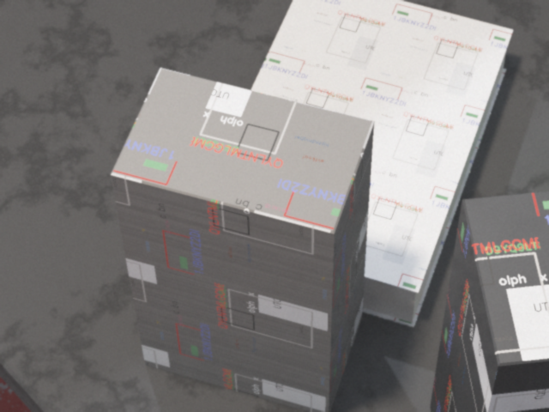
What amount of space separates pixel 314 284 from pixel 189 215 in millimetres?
62

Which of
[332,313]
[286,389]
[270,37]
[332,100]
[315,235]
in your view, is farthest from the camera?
[270,37]

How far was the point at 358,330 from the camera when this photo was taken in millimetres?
781

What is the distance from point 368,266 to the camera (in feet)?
2.495

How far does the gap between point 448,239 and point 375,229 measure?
5.7 cm

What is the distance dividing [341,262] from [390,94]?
0.612ft

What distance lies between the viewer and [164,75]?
65.9cm

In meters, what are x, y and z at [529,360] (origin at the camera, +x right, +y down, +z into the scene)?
(0.094, 0.057, 0.562)

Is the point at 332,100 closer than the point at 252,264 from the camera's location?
No

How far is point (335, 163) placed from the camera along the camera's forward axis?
0.632 m

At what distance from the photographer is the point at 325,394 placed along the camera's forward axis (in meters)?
0.733

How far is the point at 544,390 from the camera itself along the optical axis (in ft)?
1.910

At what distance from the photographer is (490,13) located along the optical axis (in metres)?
0.897

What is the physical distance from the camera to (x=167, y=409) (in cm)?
75.8

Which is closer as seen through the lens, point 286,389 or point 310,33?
point 286,389

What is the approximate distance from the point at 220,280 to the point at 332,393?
105mm

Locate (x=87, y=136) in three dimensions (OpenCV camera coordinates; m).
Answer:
(-0.104, -0.039, 0.852)

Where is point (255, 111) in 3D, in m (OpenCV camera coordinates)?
(-0.008, -0.040, 0.648)

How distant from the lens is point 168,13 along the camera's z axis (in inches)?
35.48

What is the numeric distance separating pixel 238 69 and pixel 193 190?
0.261 metres

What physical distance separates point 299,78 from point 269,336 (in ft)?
0.590

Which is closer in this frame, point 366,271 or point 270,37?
point 366,271

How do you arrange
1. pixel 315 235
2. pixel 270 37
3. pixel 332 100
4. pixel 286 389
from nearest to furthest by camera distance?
pixel 315 235
pixel 286 389
pixel 332 100
pixel 270 37
